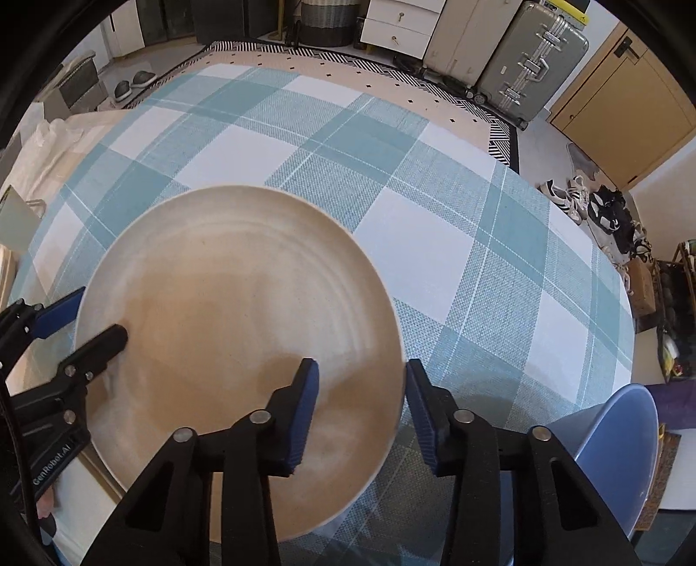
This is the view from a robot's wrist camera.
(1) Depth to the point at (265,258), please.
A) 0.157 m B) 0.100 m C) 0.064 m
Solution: A
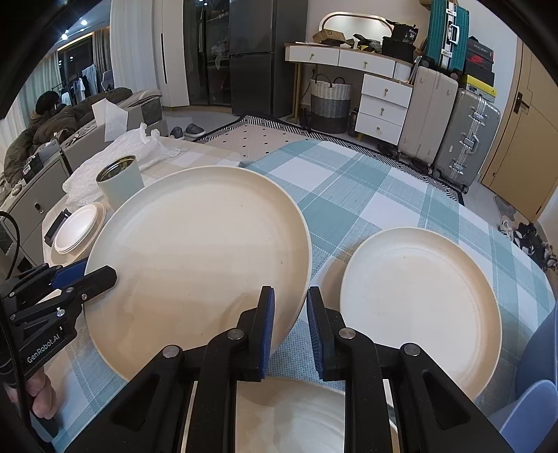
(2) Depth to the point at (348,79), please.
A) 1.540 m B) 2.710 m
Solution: A
